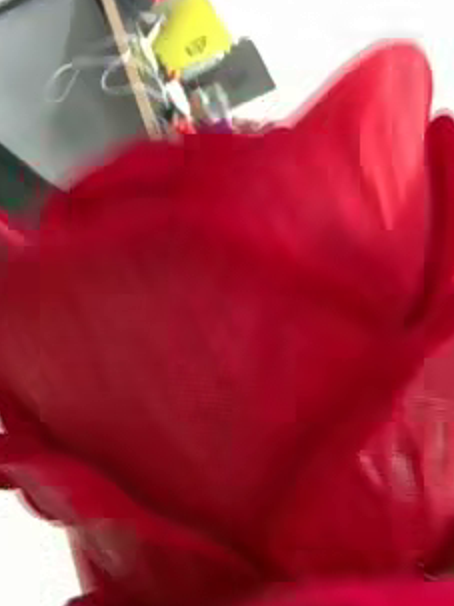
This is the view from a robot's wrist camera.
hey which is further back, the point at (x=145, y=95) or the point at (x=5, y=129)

point at (x=5, y=129)

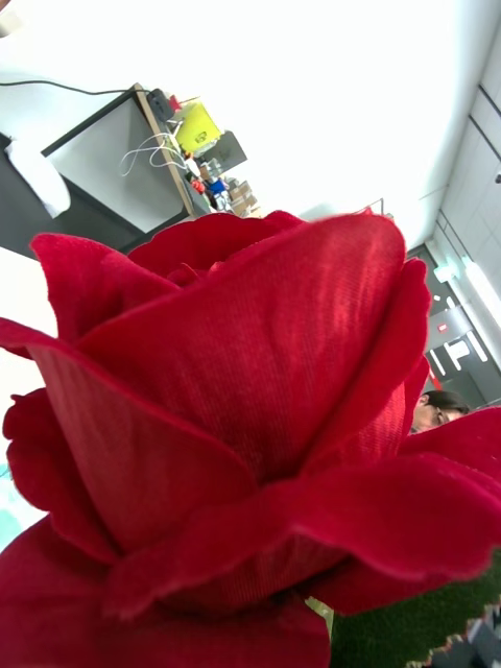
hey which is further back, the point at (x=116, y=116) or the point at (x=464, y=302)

point at (x=464, y=302)

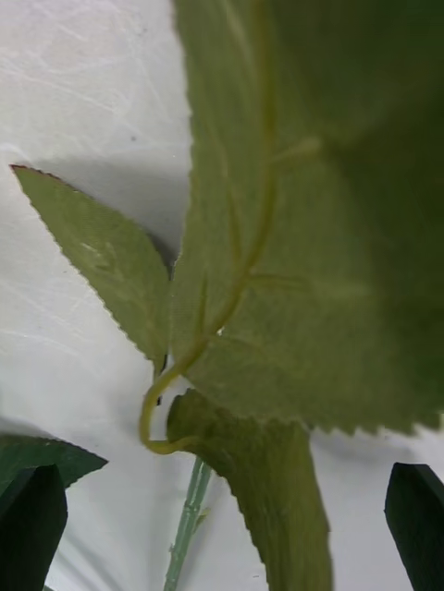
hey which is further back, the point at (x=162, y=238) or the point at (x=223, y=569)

point at (x=223, y=569)

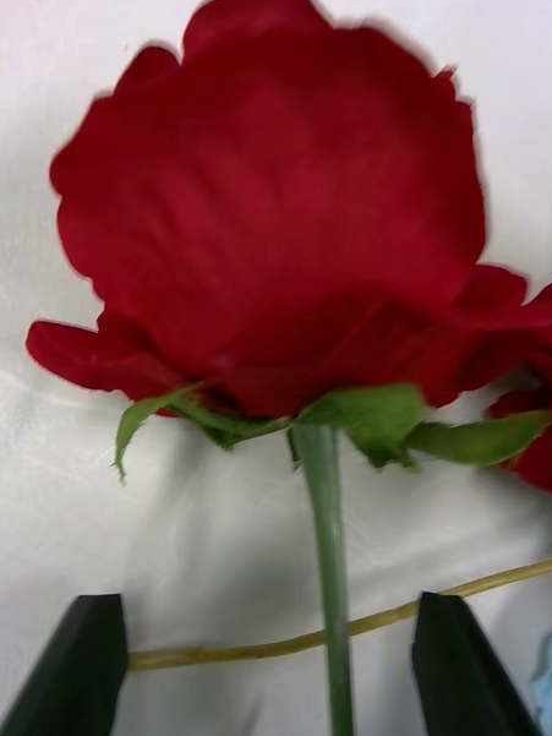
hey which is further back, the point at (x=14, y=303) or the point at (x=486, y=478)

point at (x=486, y=478)

